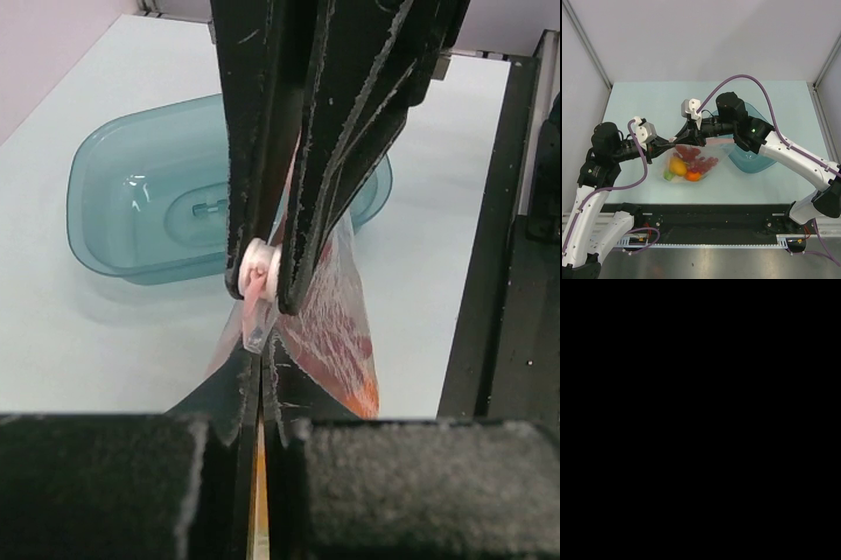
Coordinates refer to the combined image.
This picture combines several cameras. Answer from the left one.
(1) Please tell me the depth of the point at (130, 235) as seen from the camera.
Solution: 0.574 m.
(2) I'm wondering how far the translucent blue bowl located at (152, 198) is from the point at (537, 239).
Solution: 0.473 m.
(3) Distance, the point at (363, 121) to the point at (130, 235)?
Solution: 0.503 m.
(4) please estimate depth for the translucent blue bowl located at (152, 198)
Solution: 0.603 m.
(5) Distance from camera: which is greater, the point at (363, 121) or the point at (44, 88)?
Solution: The point at (44, 88).
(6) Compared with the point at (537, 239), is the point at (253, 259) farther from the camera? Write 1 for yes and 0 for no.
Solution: 0
